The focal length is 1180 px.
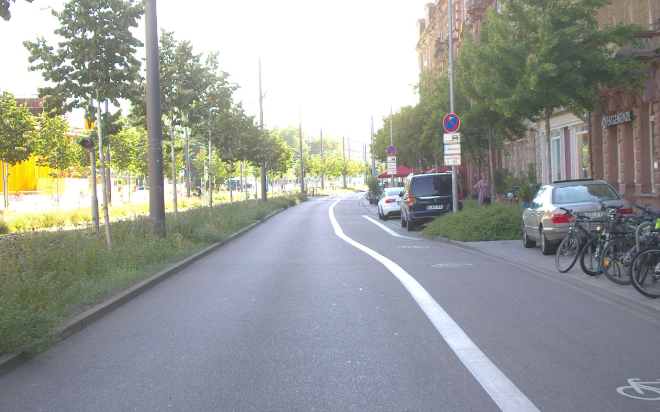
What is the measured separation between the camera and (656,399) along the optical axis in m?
8.46

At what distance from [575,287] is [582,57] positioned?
15.0m

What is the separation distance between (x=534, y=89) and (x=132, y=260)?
49.9 feet

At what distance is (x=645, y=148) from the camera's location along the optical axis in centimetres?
4065

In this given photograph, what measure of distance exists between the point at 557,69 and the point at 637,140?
42.4ft

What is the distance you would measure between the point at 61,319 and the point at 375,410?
15.6 feet

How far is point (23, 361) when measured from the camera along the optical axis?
32.2 feet

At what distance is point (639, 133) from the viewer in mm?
40727

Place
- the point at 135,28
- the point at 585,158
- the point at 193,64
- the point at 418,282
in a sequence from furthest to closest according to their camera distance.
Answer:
the point at 585,158, the point at 193,64, the point at 135,28, the point at 418,282

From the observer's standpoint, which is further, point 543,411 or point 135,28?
point 135,28

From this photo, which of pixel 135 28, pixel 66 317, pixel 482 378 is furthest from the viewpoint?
pixel 135 28

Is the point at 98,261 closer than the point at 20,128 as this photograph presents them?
Yes

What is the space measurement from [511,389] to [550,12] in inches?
938

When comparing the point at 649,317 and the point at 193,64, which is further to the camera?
the point at 193,64

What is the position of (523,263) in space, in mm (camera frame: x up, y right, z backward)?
(-1186, 3806, -22933)

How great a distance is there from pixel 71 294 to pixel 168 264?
7.52 meters

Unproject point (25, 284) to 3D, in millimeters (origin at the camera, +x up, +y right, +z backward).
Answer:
(-929, -3417, -13314)

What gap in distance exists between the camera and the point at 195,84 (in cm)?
3102

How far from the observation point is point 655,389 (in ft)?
29.4

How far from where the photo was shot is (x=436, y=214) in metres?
39.1

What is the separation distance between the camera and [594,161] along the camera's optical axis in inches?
1970

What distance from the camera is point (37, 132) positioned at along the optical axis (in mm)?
51655

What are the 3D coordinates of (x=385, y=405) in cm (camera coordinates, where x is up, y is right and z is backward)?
(-145, 41, -841)
